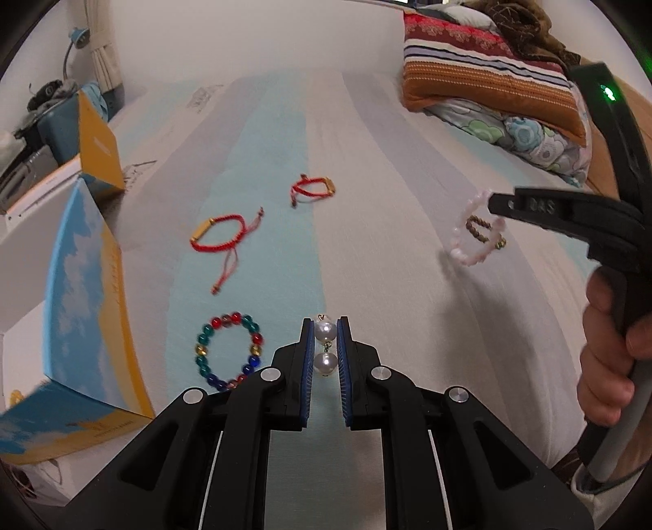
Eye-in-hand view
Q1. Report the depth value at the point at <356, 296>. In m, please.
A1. about 0.228 m

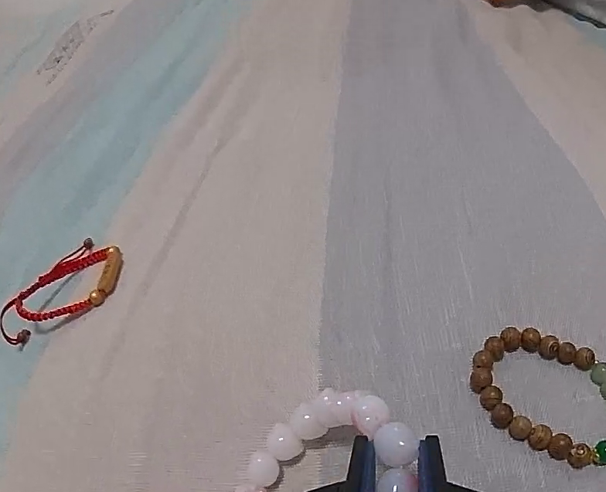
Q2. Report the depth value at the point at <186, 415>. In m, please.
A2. about 0.176 m

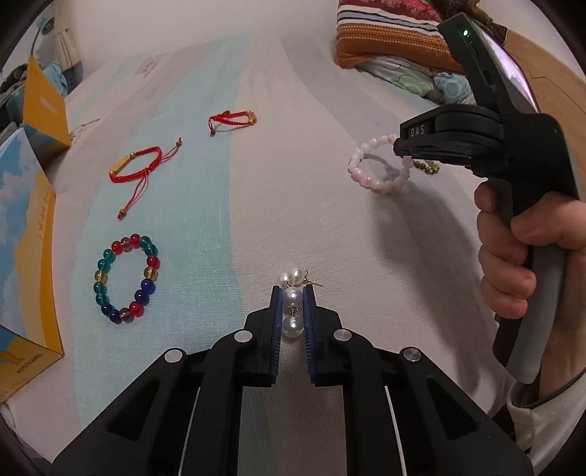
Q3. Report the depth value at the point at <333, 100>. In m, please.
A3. about 0.358 m

